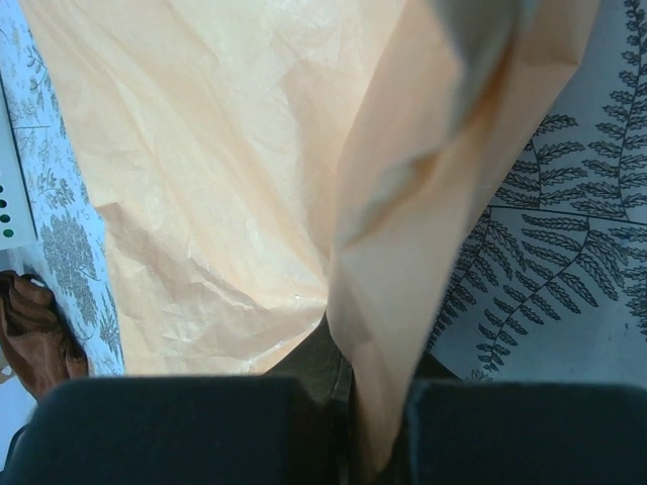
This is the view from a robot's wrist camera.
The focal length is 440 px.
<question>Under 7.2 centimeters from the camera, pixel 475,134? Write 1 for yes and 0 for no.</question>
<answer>0</answer>
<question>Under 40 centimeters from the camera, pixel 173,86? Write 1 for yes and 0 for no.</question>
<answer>1</answer>
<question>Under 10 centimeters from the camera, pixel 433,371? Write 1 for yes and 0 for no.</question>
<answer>1</answer>
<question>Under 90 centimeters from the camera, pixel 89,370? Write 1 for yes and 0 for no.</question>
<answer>1</answer>
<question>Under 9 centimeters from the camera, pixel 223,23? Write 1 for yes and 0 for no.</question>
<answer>0</answer>
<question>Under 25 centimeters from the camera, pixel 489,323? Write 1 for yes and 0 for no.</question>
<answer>1</answer>
